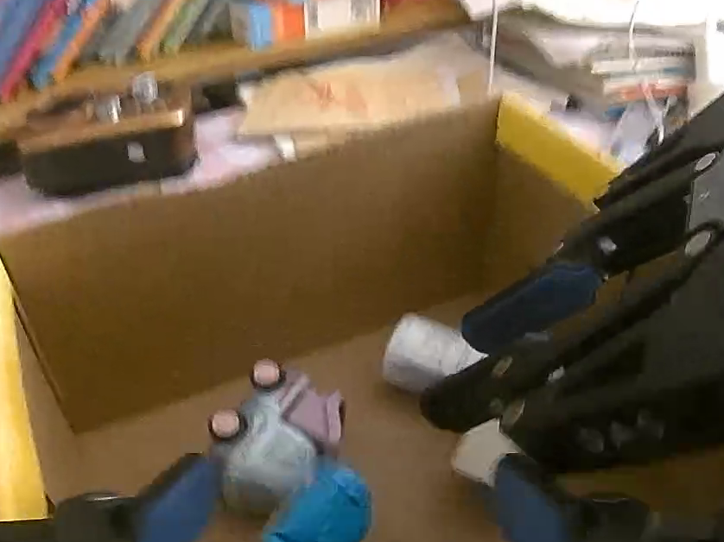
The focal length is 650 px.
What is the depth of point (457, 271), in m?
0.340
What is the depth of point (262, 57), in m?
0.572
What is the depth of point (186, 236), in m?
0.252
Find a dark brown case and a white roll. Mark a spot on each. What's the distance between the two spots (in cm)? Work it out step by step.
Dark brown case: at (106, 145), depth ≈ 43.3 cm
White roll: at (426, 352), depth ≈ 28.6 cm
Gap across the image ≈ 25.0 cm
Depth gap = 43.3 − 28.6 = 14.7 cm
Total distance = √(gap across the image² + depth gap²) = √(25.0² + 14.7²) = 29.0 cm
